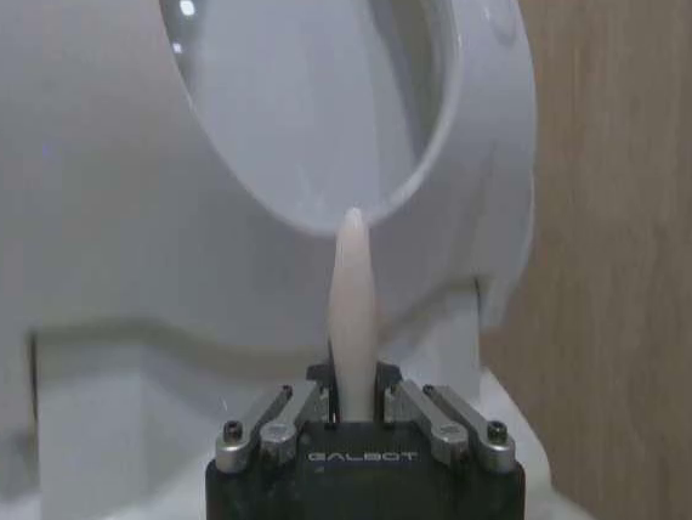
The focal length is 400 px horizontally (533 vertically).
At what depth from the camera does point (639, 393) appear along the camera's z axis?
1.949ft

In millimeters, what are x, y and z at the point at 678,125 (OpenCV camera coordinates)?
(450, -137, 536)

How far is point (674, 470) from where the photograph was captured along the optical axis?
0.56 metres

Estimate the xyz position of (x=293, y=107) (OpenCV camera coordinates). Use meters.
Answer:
(-0.043, -0.090, 0.305)

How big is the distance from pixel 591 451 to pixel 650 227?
0.28 metres

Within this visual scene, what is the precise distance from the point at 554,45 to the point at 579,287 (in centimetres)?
30.6

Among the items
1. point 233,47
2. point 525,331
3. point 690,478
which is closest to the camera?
point 233,47

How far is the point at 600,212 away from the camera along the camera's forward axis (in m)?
0.62

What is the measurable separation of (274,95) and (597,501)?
2.273 feet

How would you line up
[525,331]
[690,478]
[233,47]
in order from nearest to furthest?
1. [233,47]
2. [690,478]
3. [525,331]

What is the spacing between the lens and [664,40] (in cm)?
54.3

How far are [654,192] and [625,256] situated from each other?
0.260 ft

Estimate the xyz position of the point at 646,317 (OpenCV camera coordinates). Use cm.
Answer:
(44.2, 6.4, 58.4)

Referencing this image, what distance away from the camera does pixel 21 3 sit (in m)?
0.15

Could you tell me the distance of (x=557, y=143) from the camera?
66.8cm

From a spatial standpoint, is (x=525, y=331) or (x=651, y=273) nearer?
(x=651, y=273)

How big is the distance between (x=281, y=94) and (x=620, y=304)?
1.916 ft

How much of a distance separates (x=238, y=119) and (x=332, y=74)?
89 mm

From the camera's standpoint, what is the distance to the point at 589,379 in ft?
2.12

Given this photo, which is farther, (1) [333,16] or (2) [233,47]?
(1) [333,16]

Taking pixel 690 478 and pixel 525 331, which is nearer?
pixel 690 478

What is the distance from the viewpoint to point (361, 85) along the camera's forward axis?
1.100 feet

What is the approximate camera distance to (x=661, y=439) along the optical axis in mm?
572
